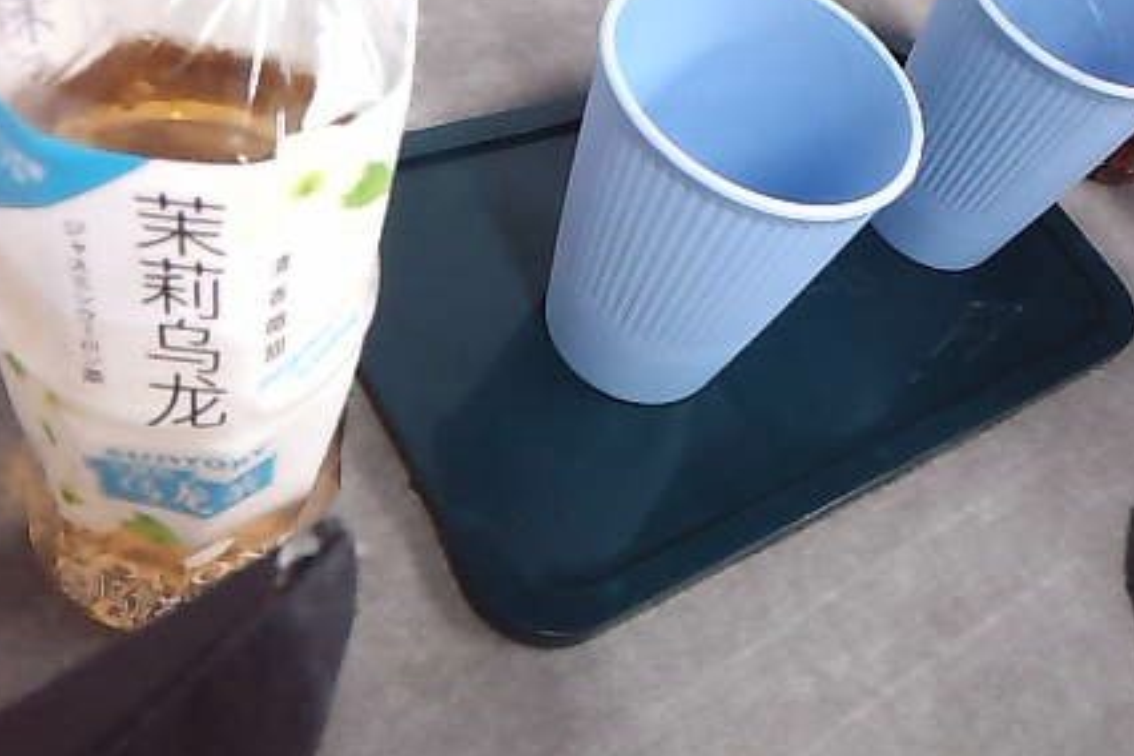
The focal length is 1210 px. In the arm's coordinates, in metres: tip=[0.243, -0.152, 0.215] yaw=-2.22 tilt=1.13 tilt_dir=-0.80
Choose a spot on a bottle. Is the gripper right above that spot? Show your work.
Bottle: at (171, 35)
Going straight down, the gripper lands: below the picture
Error right in the picture ≈ -0.074 m
Error up in the picture ≈ 0.061 m
Picture right, in the arm's axes = (cos(yaw), sin(yaw)) = (cos(-2.22), sin(-2.22)) = (-0.605, -0.797)
Picture up, in the arm's axes = (-sin(yaw), cos(yaw)) = (0.797, -0.605)
Move = error right * picture right + error up * picture up = -0.074 * (-0.605, -0.797) + 0.061 * (0.797, -0.605) = (0.093, 0.022) m
Target = tip + move = (0.243, -0.152) + (0.093, 0.022) = (0.336, -0.130) m
Length of the move = sqrt(0.093^2 + 0.022^2) = 0.096 m
Lined up (within 0.02 m)? 0.096 >= 0.02, so no
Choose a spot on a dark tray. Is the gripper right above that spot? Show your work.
Dark tray: at (578, 507)
Going straight down, the gripper lands: below the picture
Error right in the picture ≈ 0.009 m
Error up in the picture ≈ 0.111 m
Picture right, in the arm's axes = (cos(yaw), sin(yaw)) = (cos(-2.22), sin(-2.22)) = (-0.605, -0.797)
Picture up, in the arm's axes = (-sin(yaw), cos(yaw)) = (0.797, -0.605)
Move = error right * picture right + error up * picture up = 0.009 * (-0.605, -0.797) + 0.111 * (0.797, -0.605) = (0.083, -0.074) m
Target = tip + move = (0.243, -0.152) + (0.083, -0.074) = (0.326, -0.226) m
Length of the move = sqrt(0.083^2 + (-0.074)^2) = 0.111 m
Lined up (within 0.02 m)? 0.111 >= 0.02, so no
